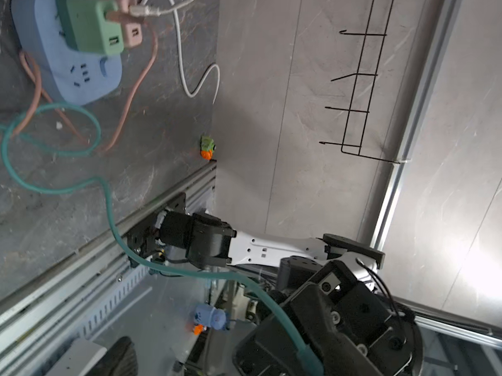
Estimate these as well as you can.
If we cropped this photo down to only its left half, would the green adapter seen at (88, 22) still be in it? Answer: yes
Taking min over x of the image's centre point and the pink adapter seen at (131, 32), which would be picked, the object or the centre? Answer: the object
